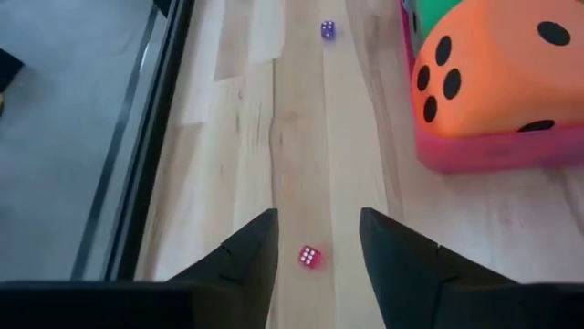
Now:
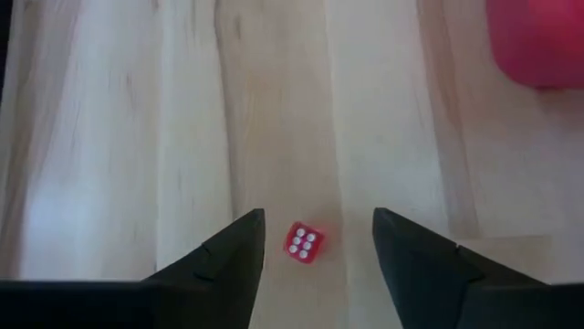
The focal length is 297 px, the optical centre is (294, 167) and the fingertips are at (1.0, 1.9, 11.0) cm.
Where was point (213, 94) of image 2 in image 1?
[266, 176]
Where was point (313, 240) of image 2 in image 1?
[314, 254]
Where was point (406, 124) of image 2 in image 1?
[370, 195]
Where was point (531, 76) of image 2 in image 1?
[439, 162]
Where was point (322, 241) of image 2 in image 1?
[319, 256]
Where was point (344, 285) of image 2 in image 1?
[332, 283]
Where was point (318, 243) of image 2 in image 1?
[317, 256]
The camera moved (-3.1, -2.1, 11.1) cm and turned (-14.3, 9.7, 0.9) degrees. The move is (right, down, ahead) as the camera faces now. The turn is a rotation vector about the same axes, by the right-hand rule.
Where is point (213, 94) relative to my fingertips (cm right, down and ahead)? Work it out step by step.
In image 1: (266, 176)
Lens distortion: small
Corrected for the turn = (266, 176) rotated by (14.3, -9.7, -0.9) degrees = (212, 101)
Disparity in y = 101 - 94 = 7 px, too small to triangulate
Depth ~ 15.1 cm
Right of the camera = (x - centre x) * depth / focal length = (213 - 294) * 15.1 / 297 = -4.1 cm
Down from the camera = (y - centre y) * depth / focal length = (94 - 167) * 15.1 / 297 = -3.7 cm
Offset = (right, down, depth) - fingertips = (-4.1, -3.7, 15.1) - (1.0, 1.9, 11.0) = (-5.1, -5.6, 4.1) cm
Is that point where the fingertips would close? no
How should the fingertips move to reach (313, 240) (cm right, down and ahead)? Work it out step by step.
In image 1: (314, 254)
Lens distortion: small
Corrected for the turn = (314, 254) rotated by (14.3, -9.7, -0.9) degrees = (264, 178)
Disparity in y = 178 - 240 = -62 px
Pixels from centre = 178 - 167 = 11 px
Depth = (focal length * move down - pixels from centre * move ahead) / disparity = (297 * (-2.1) - 11 * 11.1) / (-62) = (-623.7 - 122.1) / (-62) = -745.8 / (-62) = 12.0 cm
Right of the camera = (x - centre x) * depth / focal length = (313 - 294) * 12.0 / 297 = 0.8 cm
Down from the camera = (y - centre y) * depth / focal length = (240 - 167) * 12.0 / 297 = 2.9 cm
Offset = (right, down, depth) - fingertips = (0.8, 2.9, 12.0) - (1.0, 1.9, 11.0) = (-0.2, 1.0, 1.0) cm
Is that point where the fingertips would close? maybe
